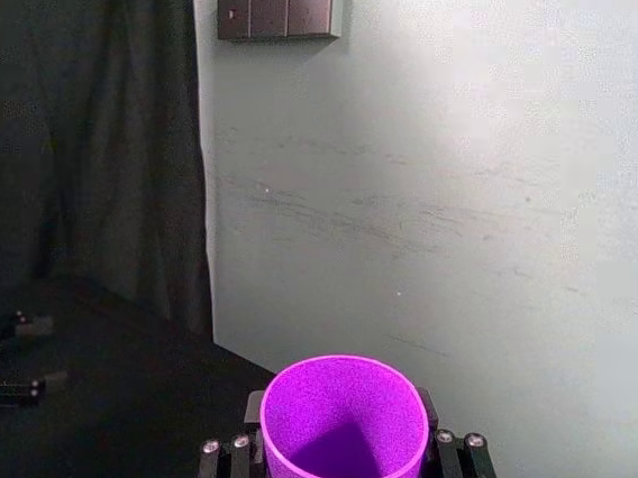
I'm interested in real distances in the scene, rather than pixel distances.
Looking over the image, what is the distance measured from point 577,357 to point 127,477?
62.3 cm

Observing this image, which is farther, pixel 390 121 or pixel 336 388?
pixel 390 121

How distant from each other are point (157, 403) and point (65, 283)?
1.398ft

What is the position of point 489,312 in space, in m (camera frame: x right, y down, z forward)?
(0.275, 0.119, 0.719)

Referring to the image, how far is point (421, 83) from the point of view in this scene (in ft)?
2.325

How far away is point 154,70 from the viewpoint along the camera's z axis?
0.893 m

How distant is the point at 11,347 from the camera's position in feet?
2.005

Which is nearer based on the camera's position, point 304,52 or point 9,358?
point 9,358

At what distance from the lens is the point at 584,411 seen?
0.669 m

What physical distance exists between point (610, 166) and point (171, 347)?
2.158ft

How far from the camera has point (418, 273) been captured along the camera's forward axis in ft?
2.541

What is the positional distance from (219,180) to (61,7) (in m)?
0.429

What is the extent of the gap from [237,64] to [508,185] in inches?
22.99

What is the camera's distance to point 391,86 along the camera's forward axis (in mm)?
737

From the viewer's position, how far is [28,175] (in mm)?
796

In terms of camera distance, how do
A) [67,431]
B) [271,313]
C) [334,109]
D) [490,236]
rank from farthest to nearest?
[271,313]
[334,109]
[490,236]
[67,431]

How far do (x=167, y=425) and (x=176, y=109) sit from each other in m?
0.659

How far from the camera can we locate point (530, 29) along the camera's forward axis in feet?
2.004

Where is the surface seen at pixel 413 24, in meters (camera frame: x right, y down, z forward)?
(0.149, -0.338, 0.698)

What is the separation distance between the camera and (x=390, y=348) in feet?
2.748

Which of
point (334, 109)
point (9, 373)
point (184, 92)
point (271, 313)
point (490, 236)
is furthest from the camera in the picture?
point (271, 313)

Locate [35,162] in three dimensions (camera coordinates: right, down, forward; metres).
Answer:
(-0.523, -0.142, 0.799)

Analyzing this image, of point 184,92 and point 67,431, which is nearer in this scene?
point 67,431
